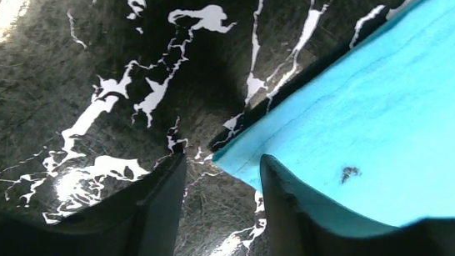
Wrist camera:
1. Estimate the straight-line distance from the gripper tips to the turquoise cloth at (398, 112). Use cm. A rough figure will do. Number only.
9
